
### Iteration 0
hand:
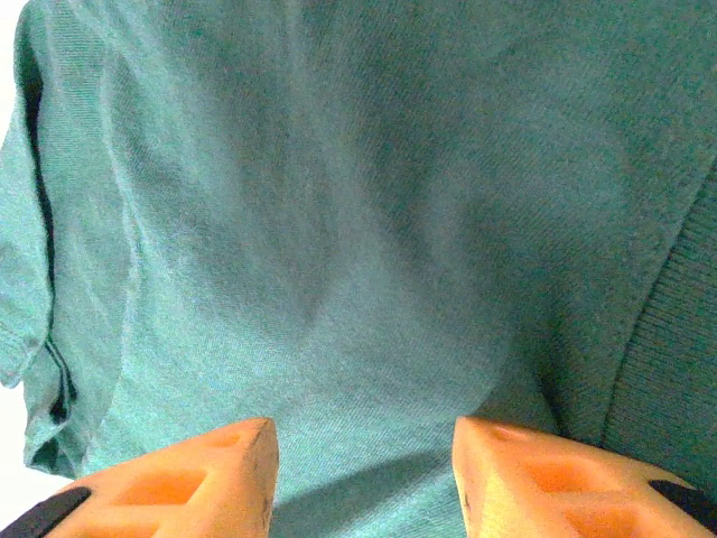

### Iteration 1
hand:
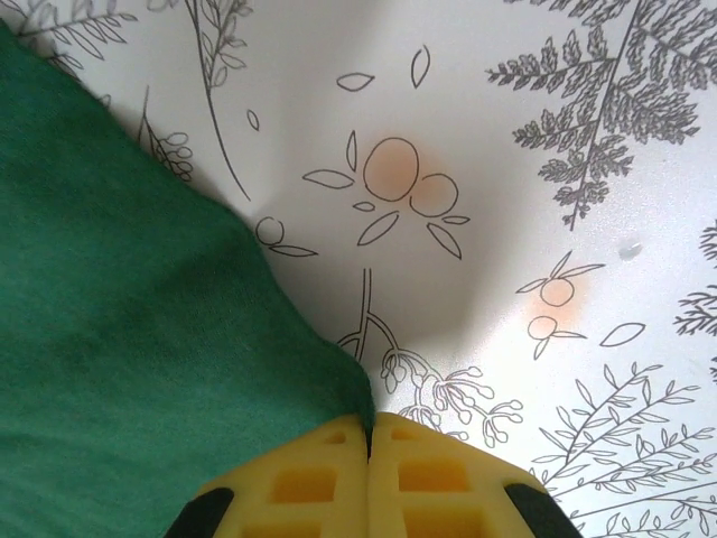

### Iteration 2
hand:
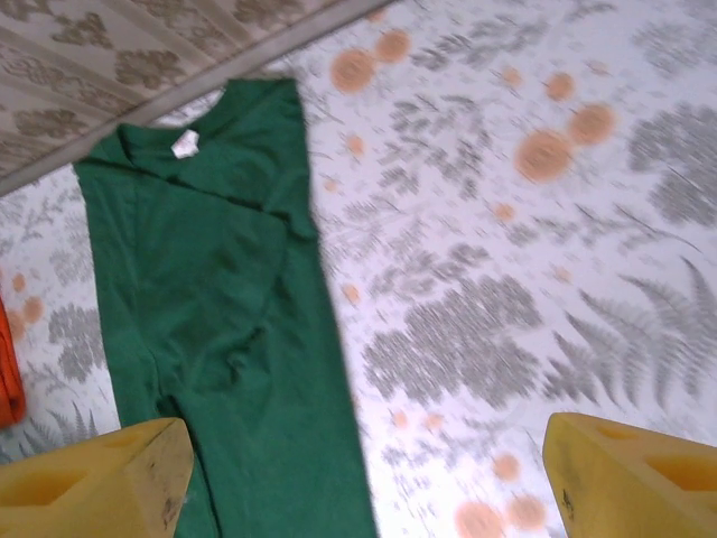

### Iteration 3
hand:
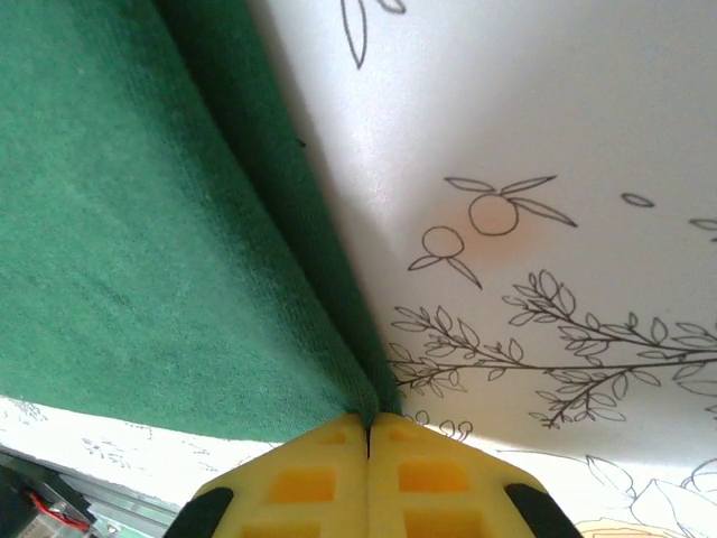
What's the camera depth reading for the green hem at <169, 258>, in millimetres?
That's 84 mm.
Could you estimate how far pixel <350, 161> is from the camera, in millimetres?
About 64 mm.
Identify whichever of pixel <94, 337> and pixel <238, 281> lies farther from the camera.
That's pixel <94, 337>.
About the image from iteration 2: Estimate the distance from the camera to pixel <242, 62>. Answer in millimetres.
Roughly 431 mm from the viewpoint.
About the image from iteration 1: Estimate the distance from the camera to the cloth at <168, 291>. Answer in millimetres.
I'd say 99 mm.
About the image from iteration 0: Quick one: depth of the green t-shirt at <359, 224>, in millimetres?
Maybe 95 mm.
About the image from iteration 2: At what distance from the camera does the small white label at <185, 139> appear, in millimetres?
It's about 437 mm away.
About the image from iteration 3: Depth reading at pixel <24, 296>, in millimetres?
Roughly 120 mm from the viewpoint.
